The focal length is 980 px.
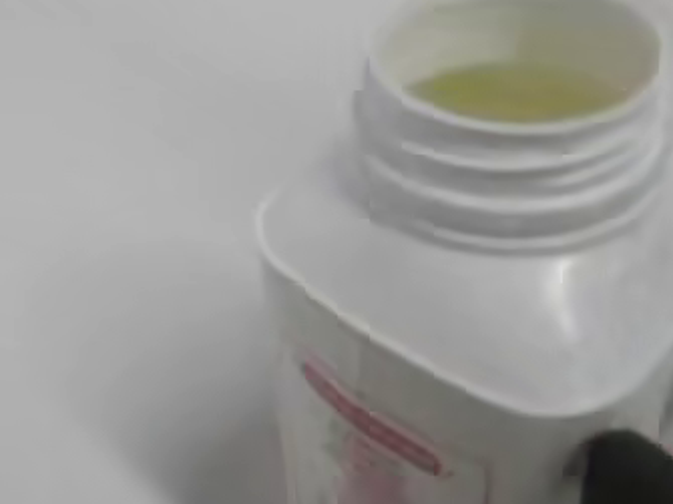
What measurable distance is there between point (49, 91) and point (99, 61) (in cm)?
2.1

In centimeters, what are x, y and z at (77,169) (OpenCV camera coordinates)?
(-7.5, -2.4, 28.1)

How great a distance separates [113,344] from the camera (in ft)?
0.793

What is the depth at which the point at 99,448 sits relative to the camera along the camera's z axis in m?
0.223

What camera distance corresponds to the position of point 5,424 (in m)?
0.225

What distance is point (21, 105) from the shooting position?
0.298 metres

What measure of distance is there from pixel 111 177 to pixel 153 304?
0.049 metres

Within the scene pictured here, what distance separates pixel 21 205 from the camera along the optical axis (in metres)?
0.270

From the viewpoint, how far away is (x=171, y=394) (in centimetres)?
23.4

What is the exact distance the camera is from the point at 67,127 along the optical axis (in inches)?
11.53

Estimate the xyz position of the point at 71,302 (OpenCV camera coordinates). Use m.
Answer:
(-0.068, 0.013, 0.249)

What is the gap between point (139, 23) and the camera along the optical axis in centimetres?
33.0

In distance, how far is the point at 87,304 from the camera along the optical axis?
24.9cm

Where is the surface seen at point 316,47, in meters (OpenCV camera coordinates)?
(-0.007, -0.068, 0.327)

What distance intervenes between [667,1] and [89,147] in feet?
0.691
